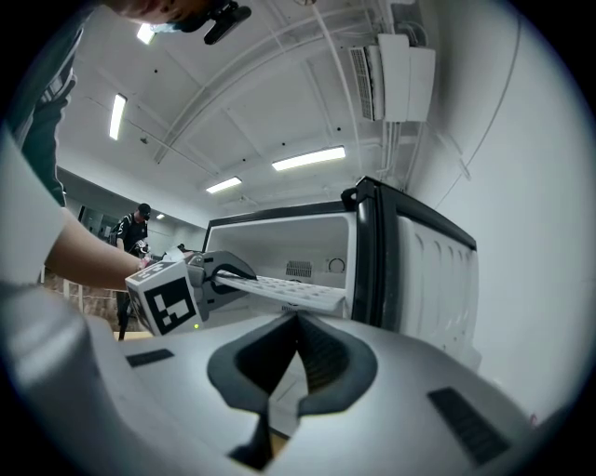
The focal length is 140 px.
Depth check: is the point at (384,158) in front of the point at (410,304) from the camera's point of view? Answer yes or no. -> no
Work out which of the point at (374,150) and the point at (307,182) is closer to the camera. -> the point at (374,150)
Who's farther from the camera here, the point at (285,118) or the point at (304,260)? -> the point at (285,118)
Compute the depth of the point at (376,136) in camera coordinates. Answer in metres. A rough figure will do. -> 1.9 m
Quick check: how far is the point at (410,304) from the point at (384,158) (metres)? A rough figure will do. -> 2.9 m
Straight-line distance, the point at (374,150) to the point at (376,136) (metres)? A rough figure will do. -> 0.3 m
